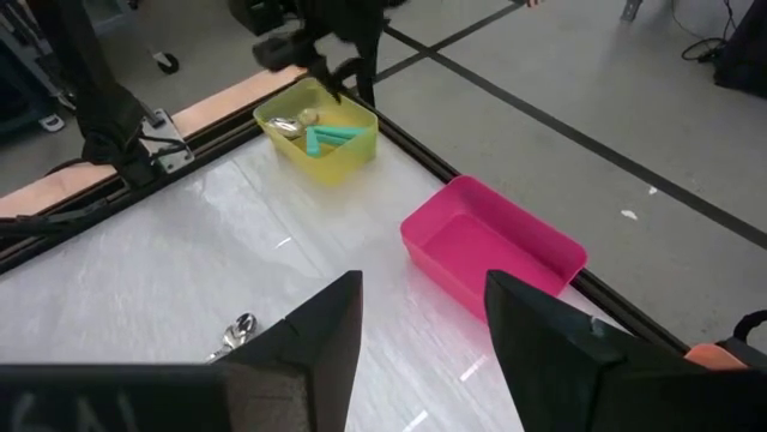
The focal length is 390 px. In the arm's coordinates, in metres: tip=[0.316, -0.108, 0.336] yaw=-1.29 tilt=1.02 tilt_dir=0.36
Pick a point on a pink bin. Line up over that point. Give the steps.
Pink bin: pixel (470, 234)
Spot straight below the gripper: below the picture
Error right in the picture ≈ 0.061 m
Error up in the picture ≈ 0.253 m
Picture right, in the arm's axes = (cos(yaw), sin(yaw)) = (cos(-1.29), sin(-1.29)) = (0.277, -0.961)
Picture up, in the arm's axes = (-sin(yaw), cos(yaw)) = (0.961, 0.277)
Move = error right × picture right + error up × picture up = 0.061 × (0.277, -0.961) + 0.253 × (0.961, 0.277) = (0.260, 0.011) m
Goal = tip + move = (0.316, -0.108) + (0.260, 0.011) = (0.576, -0.097) m
Distance to move = √(0.260² + 0.011²) = 0.260 m
Lined up already (within 0.02 m)? 0.260 ≥ 0.02, so no
